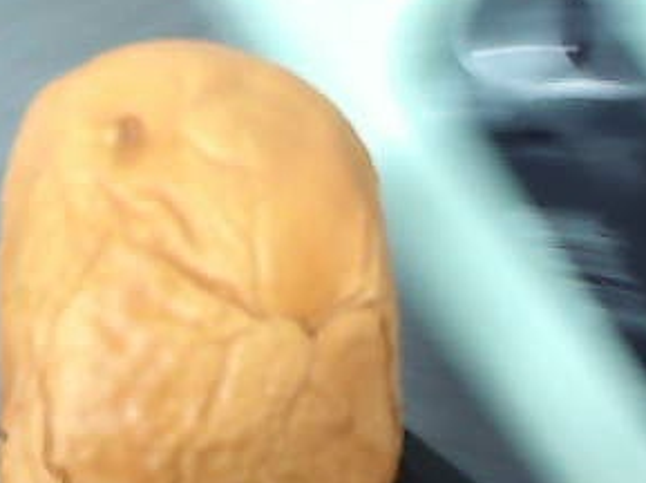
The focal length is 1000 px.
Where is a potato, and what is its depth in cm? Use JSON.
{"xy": [195, 399], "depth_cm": 9.6}
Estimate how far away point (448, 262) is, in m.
0.209
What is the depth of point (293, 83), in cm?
11.7
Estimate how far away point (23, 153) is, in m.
0.116
